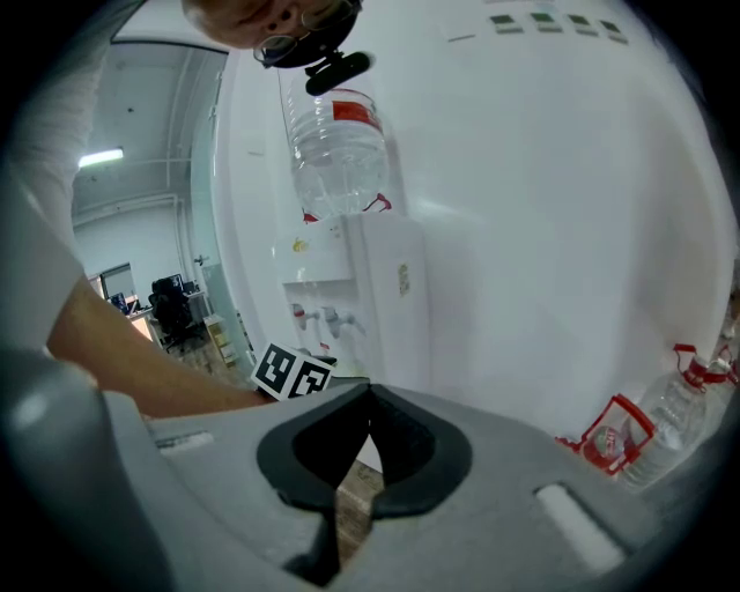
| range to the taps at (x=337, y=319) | 334 millimetres. |
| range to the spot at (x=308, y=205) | 383 millimetres. |
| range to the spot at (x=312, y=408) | 72 millimetres. |
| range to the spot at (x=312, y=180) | 329 millimetres. |
